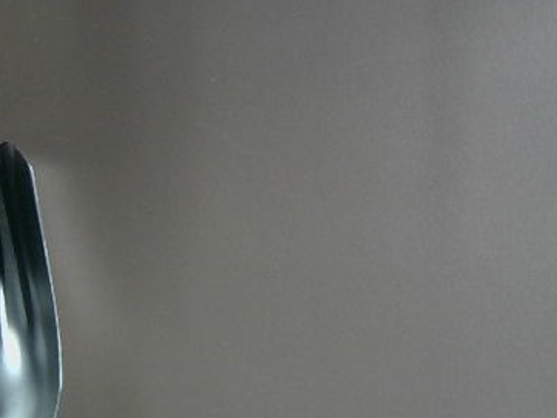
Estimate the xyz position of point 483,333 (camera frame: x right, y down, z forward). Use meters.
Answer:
(0.090, 0.055, 0.314)

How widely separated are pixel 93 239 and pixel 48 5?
101 millimetres

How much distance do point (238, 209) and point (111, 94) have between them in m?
0.07

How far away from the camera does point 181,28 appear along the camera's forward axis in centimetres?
30.2

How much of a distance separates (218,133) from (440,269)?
0.372 feet

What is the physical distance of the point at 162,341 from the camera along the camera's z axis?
31.0cm

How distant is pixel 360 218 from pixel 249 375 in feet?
0.27

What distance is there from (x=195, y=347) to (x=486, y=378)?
0.13 meters

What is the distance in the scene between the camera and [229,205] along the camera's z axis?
1.008ft

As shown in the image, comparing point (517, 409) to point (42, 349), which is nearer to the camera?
point (42, 349)

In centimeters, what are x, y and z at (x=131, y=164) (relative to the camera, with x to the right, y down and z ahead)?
(-6.2, -1.9, 30.5)

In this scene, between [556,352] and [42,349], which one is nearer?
[42,349]

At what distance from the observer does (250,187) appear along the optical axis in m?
0.31

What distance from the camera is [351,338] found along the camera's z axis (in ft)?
1.02

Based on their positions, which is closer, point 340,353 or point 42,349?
point 42,349

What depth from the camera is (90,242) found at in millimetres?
306

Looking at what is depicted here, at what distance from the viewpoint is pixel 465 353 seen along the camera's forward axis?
0.31m

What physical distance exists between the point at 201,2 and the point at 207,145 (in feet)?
0.20

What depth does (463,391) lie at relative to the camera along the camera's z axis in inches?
12.40

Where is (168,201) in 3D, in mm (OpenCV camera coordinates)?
(-47, -3, 306)

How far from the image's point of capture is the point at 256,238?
0.31 metres
